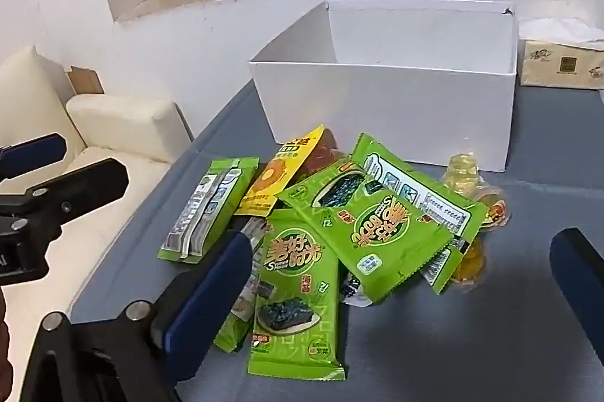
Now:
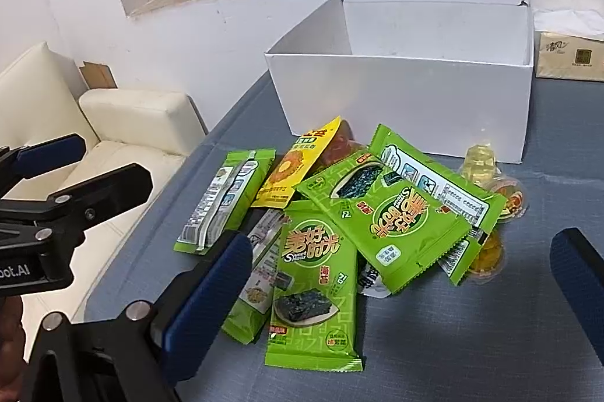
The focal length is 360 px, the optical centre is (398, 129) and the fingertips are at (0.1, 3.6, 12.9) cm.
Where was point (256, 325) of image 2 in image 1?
[238, 334]
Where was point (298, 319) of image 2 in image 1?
[281, 328]
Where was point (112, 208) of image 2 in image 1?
[88, 202]
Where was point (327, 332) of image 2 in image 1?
[310, 341]
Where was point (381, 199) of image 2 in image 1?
[363, 208]
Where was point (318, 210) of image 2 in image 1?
[300, 219]
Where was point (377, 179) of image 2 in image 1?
[359, 187]
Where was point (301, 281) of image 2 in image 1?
[283, 290]
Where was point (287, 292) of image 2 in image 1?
[269, 300]
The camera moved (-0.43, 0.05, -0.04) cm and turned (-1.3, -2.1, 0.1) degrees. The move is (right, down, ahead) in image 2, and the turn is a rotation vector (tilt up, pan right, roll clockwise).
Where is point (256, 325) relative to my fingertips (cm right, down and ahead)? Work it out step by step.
Match in image 1: (238, 334)
Lens distortion: too large to triangulate
Estimated depth ≈ 24.9 cm
Right of the camera ≈ -11.8 cm
Down from the camera ≈ 16.3 cm
From the fingertips = (right, down, depth) − fingertips = (-11.8, 16.3, 24.9) − (0.1, 3.6, 12.9) = (-11.9, 12.7, 12.0) cm
Between the fingers? no
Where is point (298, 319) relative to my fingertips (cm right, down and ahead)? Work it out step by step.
Match in image 1: (281, 328)
Lens distortion: too large to triangulate
Estimated depth ≈ 24.5 cm
Right of the camera ≈ -7.7 cm
Down from the camera ≈ 14.8 cm
From the fingertips = (right, down, depth) − fingertips = (-7.7, 14.8, 24.5) − (0.1, 3.6, 12.9) = (-7.8, 11.2, 11.6) cm
Between the fingers? no
